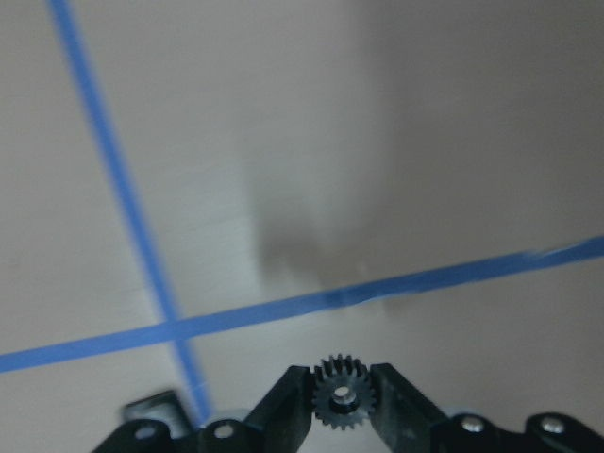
Operator: Would you say the gear is wider than 40 mm? Return a boolean.
Robot: false
